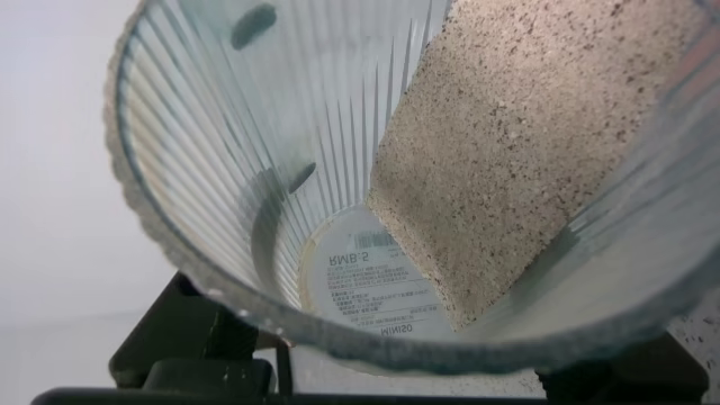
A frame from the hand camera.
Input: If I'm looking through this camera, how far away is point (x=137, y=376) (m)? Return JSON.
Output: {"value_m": 0.070}
